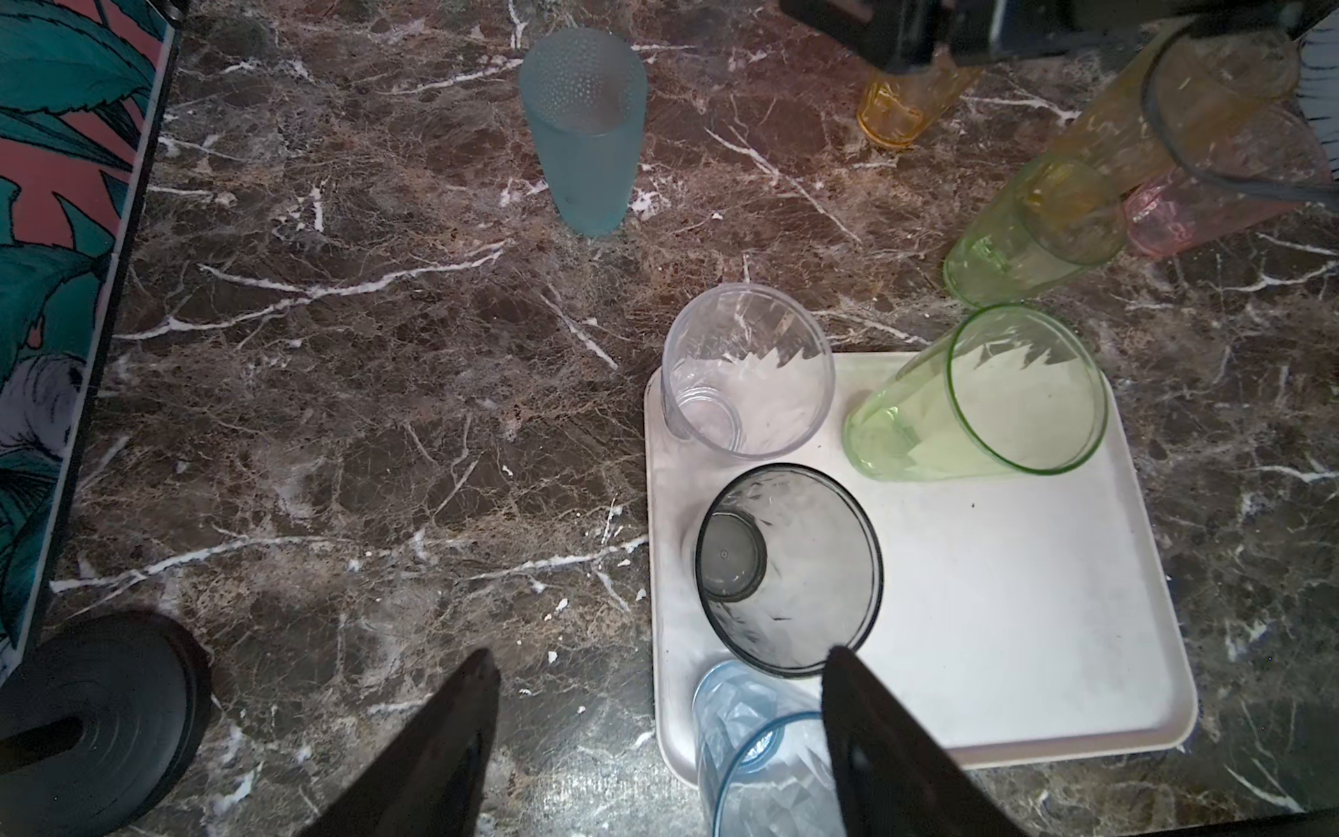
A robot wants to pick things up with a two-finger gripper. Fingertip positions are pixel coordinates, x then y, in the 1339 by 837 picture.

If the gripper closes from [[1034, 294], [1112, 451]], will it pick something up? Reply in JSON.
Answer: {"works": false, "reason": "misses"}

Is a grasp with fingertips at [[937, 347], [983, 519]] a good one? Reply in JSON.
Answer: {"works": false, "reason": "finger_hits_object"}

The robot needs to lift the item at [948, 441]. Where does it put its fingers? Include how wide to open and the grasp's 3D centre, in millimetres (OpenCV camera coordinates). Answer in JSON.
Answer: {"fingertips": [[932, 333], [1006, 488]], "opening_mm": 90, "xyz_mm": [177, 1, 267]}

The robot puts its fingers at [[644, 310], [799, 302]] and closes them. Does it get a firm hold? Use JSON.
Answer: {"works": false, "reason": "slips"}

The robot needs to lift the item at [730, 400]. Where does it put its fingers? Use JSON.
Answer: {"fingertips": [[662, 465], [822, 454]]}

